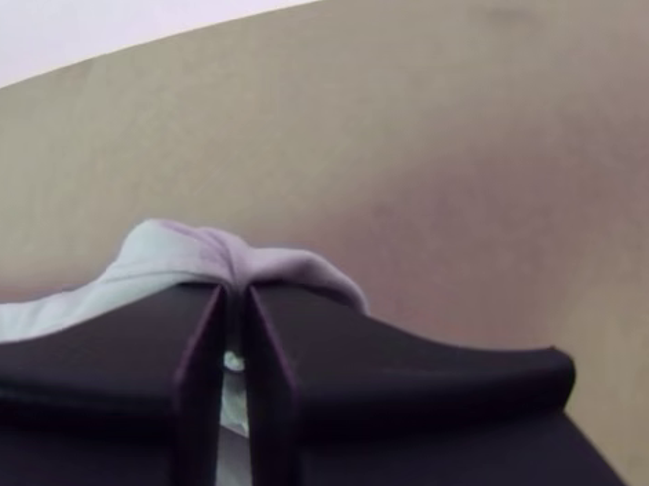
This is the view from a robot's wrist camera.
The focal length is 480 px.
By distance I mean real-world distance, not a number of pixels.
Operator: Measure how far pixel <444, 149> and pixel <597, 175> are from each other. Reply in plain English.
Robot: Around 7.0 cm, point to point.
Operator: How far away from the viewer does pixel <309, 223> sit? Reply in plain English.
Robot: About 20.2 cm.
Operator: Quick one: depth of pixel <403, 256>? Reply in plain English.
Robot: Its depth is about 18.5 cm.
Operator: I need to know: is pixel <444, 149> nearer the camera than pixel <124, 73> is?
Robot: yes
